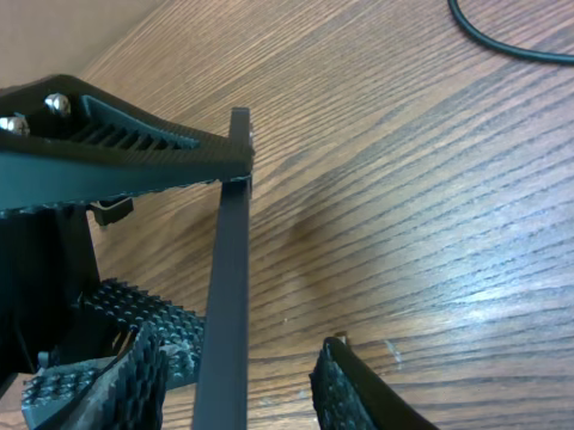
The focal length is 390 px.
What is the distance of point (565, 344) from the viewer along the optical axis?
0.18 m

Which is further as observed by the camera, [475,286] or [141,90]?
[141,90]

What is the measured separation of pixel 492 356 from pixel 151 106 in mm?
339

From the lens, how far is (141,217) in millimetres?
332

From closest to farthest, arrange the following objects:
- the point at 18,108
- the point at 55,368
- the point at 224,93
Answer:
1. the point at 18,108
2. the point at 55,368
3. the point at 224,93

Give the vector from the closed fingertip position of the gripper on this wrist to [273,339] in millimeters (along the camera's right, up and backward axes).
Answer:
(1, -43, -148)

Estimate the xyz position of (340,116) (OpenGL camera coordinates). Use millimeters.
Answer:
(35, 67, -267)

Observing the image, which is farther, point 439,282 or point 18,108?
point 439,282

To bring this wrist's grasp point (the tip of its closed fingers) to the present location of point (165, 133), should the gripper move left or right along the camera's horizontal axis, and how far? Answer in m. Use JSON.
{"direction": "left", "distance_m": 0.025}

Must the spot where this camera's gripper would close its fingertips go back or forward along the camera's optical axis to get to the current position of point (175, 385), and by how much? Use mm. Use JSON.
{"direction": "forward", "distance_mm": 50}

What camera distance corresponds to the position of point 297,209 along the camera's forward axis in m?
0.26

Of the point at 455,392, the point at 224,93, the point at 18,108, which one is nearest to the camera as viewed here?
the point at 18,108

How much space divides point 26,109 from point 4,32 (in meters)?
0.43

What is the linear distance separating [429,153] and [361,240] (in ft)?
0.21

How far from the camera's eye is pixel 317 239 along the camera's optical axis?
0.25 metres

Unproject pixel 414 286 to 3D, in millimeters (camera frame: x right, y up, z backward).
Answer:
(67, -38, -215)

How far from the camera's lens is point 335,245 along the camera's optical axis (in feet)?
0.79

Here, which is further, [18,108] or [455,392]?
[455,392]

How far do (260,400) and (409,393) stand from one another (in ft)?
0.29

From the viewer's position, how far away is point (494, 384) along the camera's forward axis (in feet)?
0.61

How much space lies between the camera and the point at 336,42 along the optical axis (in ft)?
0.94

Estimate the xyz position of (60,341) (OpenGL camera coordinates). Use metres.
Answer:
(-0.092, -0.052, -0.149)

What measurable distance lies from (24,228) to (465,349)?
0.20 meters

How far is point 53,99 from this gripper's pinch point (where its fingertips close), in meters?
0.09

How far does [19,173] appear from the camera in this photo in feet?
0.29

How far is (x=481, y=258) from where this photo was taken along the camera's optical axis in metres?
0.20

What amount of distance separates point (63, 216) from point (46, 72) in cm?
41.5
